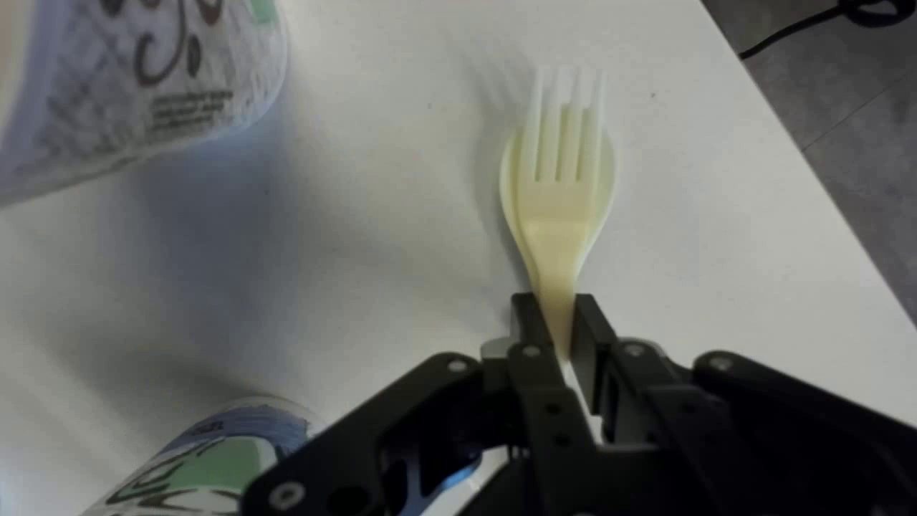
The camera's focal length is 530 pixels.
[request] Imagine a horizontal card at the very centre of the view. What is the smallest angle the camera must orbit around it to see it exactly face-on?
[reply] About 15°
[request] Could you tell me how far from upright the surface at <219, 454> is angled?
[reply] About 7°
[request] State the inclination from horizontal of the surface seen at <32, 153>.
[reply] About 80°
